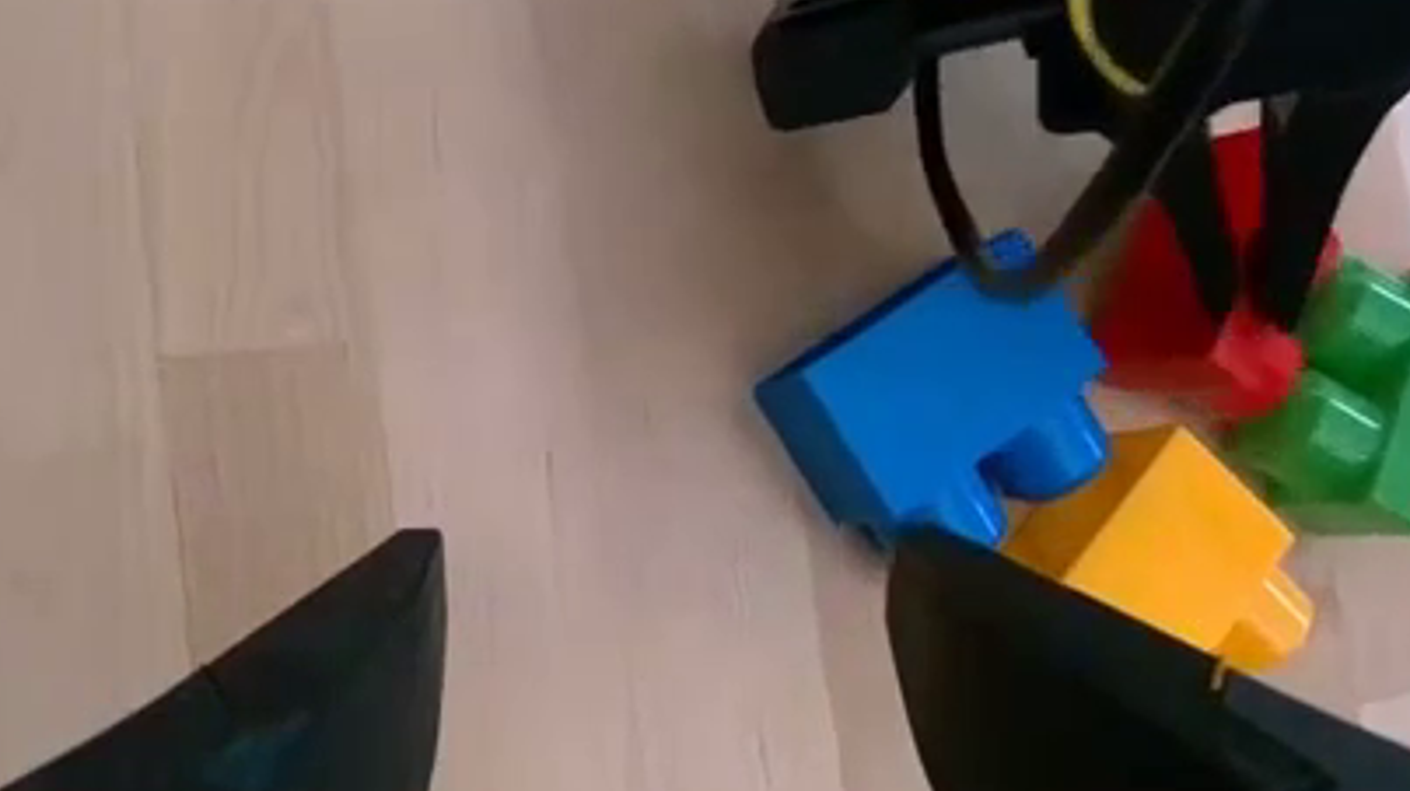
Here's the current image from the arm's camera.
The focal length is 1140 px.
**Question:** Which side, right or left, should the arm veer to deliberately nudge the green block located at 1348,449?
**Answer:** right

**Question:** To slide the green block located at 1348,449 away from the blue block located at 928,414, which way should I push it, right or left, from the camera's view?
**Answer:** right

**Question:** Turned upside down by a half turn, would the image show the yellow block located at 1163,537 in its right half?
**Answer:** no

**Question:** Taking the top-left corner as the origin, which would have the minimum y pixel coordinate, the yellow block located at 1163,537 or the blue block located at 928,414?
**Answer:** the blue block

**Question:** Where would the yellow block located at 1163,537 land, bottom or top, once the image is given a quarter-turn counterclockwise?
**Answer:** top

